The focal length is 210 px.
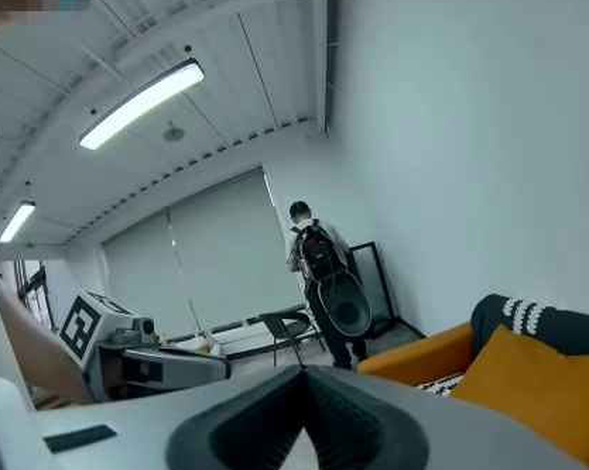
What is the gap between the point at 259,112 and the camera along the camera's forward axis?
2331 millimetres

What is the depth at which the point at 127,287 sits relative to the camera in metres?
2.970

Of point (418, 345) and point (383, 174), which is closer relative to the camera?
point (418, 345)

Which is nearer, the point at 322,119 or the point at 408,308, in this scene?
the point at 408,308

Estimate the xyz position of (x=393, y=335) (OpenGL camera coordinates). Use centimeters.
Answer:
(102.3, -103.3, -192.4)

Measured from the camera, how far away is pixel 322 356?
2108 mm

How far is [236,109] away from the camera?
2.170m

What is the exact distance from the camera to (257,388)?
0.075 meters

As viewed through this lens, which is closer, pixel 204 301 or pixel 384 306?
pixel 384 306

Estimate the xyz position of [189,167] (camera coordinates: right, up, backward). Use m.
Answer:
(-1.493, 0.984, -2.872)

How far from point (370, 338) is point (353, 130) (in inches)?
84.99

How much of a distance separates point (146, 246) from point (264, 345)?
7.711 feet

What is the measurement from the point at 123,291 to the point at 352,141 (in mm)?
4008

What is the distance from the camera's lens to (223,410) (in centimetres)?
5.6

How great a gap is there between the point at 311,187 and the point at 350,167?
1.803 feet

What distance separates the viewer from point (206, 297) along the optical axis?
2.786 meters

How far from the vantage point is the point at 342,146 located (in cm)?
238.9
